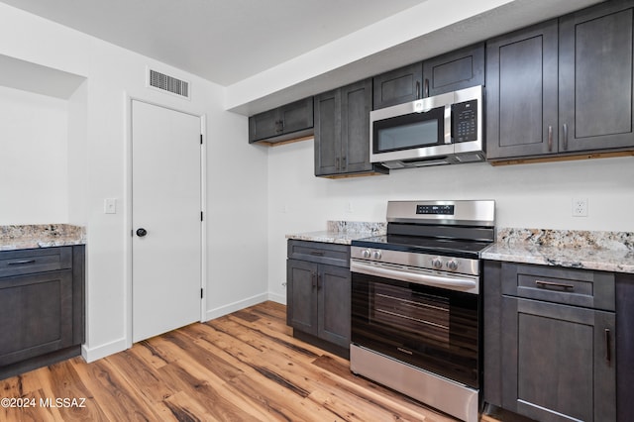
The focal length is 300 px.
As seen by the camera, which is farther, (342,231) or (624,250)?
(342,231)

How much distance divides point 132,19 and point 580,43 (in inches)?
110

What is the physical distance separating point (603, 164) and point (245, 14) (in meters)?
2.47

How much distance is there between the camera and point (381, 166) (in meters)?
2.57

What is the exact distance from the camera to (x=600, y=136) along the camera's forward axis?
1.60 meters

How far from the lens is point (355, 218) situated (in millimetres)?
2977

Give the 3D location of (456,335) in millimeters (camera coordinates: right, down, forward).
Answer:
(786, 702, 1700)

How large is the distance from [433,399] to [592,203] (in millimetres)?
1526

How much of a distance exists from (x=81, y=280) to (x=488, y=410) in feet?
9.77

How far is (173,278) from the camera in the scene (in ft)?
9.47

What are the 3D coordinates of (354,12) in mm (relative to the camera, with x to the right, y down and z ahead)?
(249, -1329, 2016)

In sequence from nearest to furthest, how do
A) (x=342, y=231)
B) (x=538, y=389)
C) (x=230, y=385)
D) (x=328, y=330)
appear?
(x=538, y=389) → (x=230, y=385) → (x=328, y=330) → (x=342, y=231)

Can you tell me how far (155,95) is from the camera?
271 cm

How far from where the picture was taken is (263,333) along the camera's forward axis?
2.83 metres

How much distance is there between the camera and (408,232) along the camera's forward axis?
2480 mm

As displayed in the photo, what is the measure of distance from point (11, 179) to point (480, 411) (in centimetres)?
380

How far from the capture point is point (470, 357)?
1662mm

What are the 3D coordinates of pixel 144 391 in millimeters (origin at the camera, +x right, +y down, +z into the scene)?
(-1124, 1175, 1958)

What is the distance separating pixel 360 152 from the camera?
8.32ft

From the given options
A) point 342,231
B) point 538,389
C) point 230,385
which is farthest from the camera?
point 342,231

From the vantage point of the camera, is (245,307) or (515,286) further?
(245,307)

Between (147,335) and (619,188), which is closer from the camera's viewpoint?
(619,188)

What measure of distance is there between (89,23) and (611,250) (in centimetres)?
372
